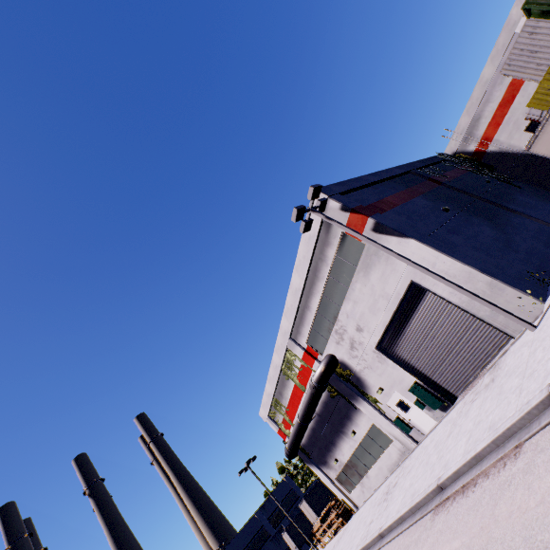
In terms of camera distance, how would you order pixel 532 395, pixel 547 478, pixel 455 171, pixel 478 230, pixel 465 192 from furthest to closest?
pixel 455 171, pixel 465 192, pixel 478 230, pixel 532 395, pixel 547 478

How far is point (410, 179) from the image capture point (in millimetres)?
21268

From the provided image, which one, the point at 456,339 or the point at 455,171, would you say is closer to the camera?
the point at 456,339

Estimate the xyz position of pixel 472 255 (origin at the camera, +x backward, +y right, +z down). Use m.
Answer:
(-13.30, 8.96, -0.88)

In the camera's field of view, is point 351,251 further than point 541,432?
Yes

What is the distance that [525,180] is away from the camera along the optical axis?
26.3m

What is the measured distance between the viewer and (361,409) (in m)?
19.5

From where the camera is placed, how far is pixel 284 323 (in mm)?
21868

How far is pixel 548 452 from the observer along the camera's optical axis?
5471 millimetres

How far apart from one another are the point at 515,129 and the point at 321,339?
83.5ft

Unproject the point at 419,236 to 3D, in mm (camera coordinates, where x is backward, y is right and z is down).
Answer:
(-13493, 6634, -1752)

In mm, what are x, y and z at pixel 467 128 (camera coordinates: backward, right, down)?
(-27858, 18389, -13933)

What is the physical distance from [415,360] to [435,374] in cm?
109

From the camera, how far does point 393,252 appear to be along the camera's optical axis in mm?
12324

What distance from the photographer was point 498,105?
2587 centimetres

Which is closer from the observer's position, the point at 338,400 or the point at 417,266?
the point at 417,266

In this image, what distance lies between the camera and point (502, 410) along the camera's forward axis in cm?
807

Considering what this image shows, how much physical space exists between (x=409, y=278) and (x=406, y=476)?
929 centimetres

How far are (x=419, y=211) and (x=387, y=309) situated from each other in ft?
19.0

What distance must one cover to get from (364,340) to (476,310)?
6.37m

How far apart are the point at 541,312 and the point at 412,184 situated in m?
12.3

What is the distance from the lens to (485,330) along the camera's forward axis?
12944mm

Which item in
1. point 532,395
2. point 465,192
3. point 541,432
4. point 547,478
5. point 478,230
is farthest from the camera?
point 465,192
